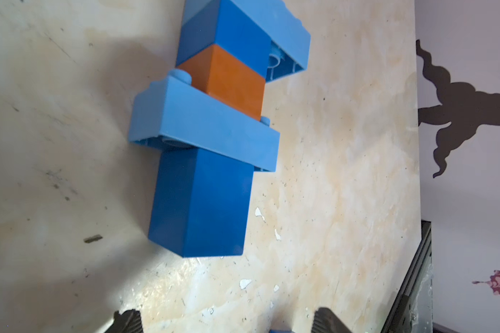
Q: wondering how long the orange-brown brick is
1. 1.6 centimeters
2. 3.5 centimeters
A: 2. 3.5 centimeters
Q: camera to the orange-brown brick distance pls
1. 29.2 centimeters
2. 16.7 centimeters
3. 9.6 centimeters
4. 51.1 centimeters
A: 3. 9.6 centimeters
